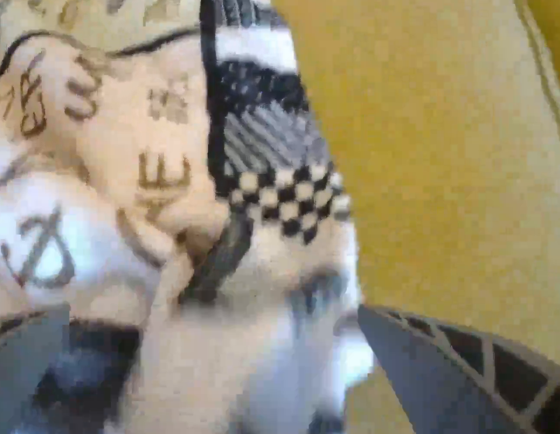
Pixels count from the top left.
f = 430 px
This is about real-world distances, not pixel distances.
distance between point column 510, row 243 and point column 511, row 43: 0.210 m
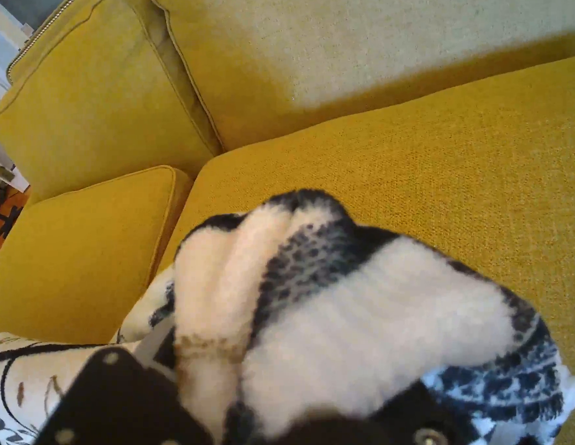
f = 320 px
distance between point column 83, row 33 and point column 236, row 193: 0.410 m
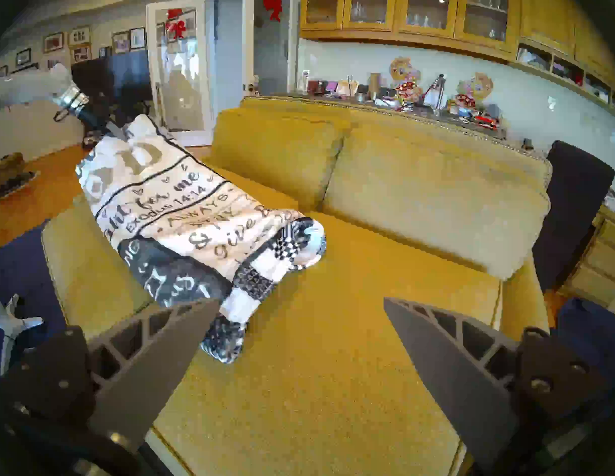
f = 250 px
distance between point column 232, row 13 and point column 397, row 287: 3.679 m
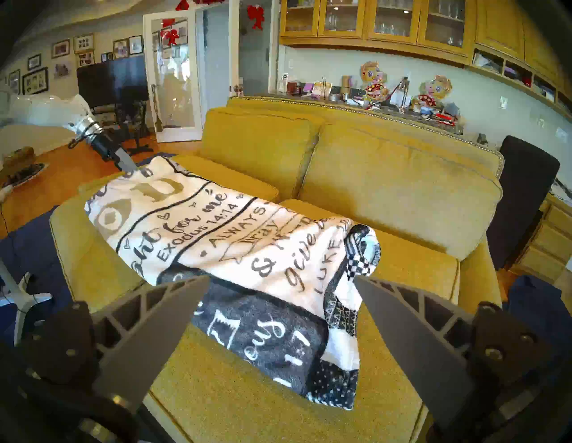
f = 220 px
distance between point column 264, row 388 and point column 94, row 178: 3.206 m
